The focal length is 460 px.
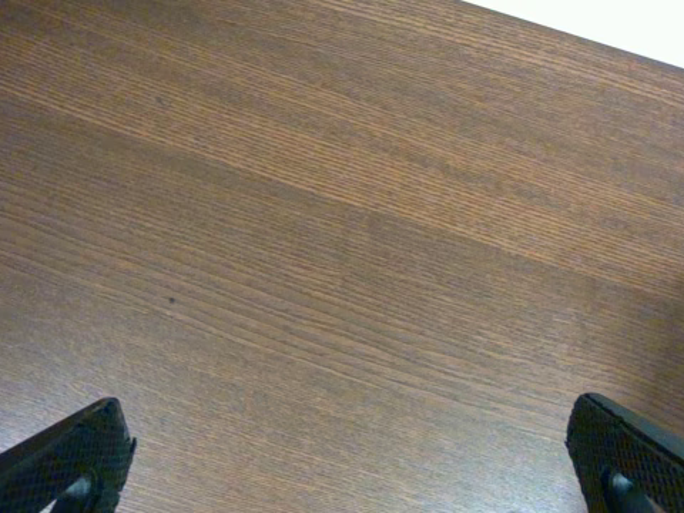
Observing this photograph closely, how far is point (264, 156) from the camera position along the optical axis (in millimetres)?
298

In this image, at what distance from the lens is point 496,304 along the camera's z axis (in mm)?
289

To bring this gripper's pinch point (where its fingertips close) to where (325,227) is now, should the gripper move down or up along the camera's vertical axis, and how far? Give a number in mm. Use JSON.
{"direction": "up", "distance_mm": 52}

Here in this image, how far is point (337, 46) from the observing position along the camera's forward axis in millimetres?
300

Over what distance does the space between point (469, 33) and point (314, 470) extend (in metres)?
0.30

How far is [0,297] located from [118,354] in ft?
0.28

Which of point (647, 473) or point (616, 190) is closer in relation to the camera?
point (647, 473)

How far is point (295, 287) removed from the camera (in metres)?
0.29

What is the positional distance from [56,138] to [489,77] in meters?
0.28

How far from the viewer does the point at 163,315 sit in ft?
0.96

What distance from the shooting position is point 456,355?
0.29m

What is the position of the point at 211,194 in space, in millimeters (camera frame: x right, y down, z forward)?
(-83, -39, 297)

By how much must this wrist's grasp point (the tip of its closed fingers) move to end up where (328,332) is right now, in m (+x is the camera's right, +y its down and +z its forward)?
(-0.010, 0.014, 0.196)

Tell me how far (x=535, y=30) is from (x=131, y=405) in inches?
13.90

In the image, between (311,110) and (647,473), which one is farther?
(311,110)

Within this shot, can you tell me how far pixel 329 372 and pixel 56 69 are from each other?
0.869 ft

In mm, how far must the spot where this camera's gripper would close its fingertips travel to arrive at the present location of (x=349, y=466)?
214

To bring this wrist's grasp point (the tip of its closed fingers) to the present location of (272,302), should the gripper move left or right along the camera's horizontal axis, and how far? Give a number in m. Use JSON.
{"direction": "left", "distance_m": 0.045}

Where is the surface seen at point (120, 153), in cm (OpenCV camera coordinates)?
(-14.2, -6.6, 30.0)

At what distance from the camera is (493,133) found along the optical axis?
0.967ft

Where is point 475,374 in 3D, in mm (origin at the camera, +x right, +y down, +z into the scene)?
(84, 74, 287)

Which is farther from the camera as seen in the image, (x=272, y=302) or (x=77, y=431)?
(x=272, y=302)

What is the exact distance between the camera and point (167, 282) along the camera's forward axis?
0.967 ft

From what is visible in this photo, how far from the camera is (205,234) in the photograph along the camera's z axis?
29.6 centimetres

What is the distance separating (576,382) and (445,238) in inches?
4.82
